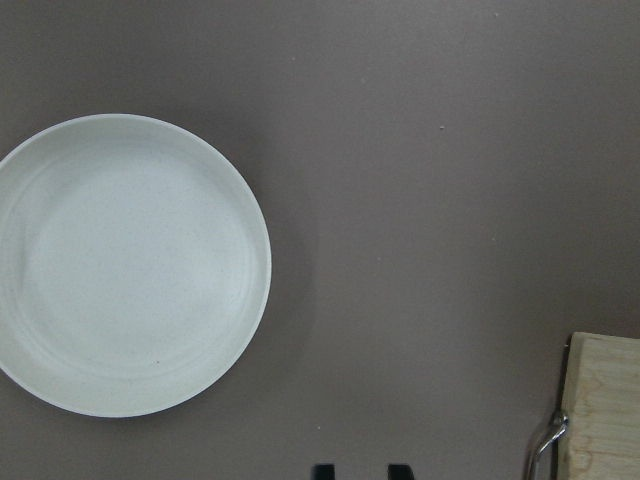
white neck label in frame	No.
viewer distance to the point at 298,453	0.34 metres.
pixel of the plate	130,265
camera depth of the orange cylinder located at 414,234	No orange cylinder in this image.
direct distance the point at 141,337–the point at 99,464	0.10 metres.
